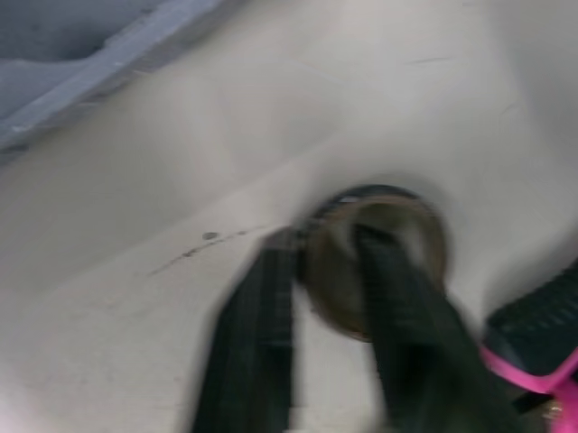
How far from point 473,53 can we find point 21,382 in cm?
16.1

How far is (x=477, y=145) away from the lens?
0.10 meters

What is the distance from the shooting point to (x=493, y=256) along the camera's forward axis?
102mm

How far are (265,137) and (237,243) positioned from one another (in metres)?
0.03

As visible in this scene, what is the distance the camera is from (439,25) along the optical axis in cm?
8.9

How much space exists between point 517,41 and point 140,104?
0.320 feet

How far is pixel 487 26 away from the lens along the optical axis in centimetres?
9.0

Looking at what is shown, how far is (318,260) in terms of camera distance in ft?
0.32

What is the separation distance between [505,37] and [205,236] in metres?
0.10

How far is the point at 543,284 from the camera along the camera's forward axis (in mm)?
105

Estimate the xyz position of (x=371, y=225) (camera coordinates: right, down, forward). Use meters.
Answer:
(0.022, 0.003, 0.095)

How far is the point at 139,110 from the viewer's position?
8.8 centimetres

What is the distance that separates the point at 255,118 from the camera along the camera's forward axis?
0.09 meters

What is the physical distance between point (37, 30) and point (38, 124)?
0.066 ft

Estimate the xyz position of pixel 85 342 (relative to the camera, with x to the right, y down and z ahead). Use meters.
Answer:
(-0.062, 0.038, 0.105)

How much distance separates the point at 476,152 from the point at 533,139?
0.02 metres

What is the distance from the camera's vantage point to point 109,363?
0.351 feet

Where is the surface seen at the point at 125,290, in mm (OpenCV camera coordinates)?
(-48, 22, 102)
